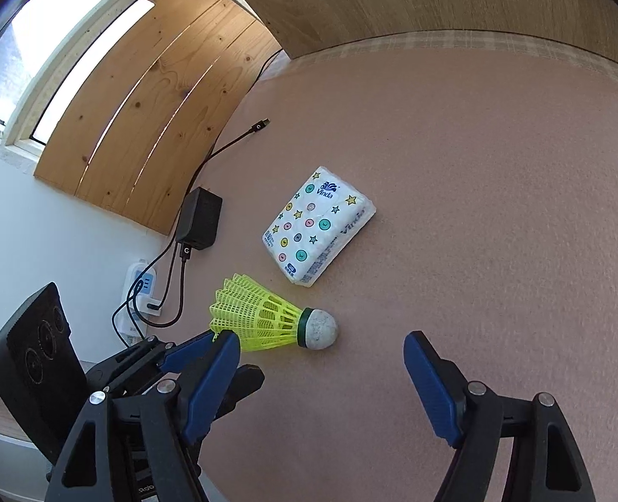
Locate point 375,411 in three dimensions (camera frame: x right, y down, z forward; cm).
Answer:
(3.9, 9.7, 13.4)

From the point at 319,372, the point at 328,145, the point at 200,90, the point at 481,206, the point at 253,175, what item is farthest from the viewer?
the point at 200,90

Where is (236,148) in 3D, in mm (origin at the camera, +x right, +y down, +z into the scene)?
(-105, -146, 345)

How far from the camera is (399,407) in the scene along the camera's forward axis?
0.127 m

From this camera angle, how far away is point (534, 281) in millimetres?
103

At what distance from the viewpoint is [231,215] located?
0.290m

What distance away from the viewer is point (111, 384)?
119 millimetres

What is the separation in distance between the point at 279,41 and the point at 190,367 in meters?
0.466

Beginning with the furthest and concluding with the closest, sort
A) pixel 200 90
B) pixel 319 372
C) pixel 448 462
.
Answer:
pixel 200 90 > pixel 319 372 > pixel 448 462

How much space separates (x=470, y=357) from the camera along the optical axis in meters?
0.114

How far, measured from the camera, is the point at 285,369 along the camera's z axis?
0.600 feet

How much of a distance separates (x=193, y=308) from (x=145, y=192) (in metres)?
0.210

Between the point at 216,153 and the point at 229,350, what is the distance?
310 millimetres

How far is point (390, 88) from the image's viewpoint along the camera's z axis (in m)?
0.211

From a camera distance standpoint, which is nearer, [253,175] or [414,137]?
[414,137]

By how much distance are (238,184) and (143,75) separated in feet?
0.874

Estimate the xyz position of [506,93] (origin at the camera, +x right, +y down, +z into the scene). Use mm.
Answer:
(155, -130, 137)

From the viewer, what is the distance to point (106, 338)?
0.337m

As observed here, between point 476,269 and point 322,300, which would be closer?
point 476,269

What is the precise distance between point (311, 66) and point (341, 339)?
0.362 m

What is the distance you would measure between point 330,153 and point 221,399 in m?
0.209

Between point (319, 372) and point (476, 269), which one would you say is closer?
point (476, 269)

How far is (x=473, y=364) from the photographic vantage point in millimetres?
111
